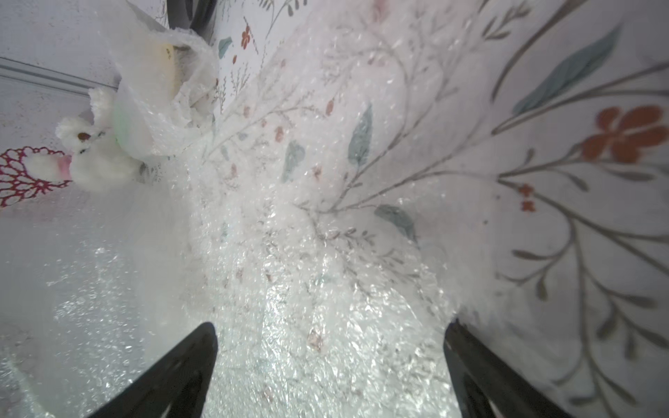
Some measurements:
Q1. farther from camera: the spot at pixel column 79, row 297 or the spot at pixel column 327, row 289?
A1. the spot at pixel column 79, row 297

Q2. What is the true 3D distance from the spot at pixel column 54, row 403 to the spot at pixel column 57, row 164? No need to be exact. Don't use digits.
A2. twenty inches

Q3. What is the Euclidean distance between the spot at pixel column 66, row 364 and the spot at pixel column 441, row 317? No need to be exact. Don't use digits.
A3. thirty-four inches

